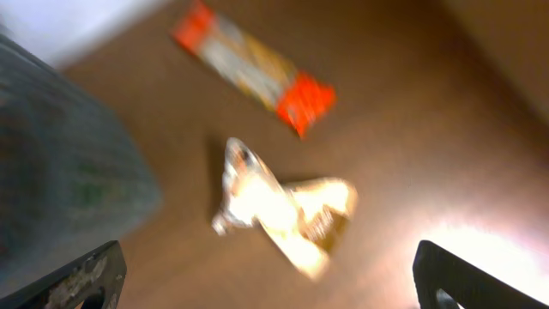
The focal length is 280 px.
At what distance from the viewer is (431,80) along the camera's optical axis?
0.49 meters

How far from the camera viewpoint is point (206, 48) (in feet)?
1.63

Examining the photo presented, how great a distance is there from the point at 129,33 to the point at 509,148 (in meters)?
0.72

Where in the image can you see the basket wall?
(59, 163)

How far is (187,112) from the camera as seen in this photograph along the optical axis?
1.675 ft

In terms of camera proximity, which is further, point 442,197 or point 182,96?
point 182,96

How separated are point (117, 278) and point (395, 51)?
1.778 ft

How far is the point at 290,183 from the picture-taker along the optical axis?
48.0 centimetres

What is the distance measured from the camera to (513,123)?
46.8 centimetres

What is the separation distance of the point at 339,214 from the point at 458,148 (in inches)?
9.37

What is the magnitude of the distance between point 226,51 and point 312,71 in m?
0.16

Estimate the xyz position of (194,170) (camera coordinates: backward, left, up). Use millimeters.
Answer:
(-494, 138, -29)

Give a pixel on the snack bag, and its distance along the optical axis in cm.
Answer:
[283, 206], 41.4 cm

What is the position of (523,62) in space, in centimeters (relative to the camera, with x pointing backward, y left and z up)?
(-44.3, -40.4, 14.7)

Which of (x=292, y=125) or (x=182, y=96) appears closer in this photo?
(x=292, y=125)

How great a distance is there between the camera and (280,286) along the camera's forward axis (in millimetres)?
457

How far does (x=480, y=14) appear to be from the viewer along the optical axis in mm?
461

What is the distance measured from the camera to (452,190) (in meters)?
0.46
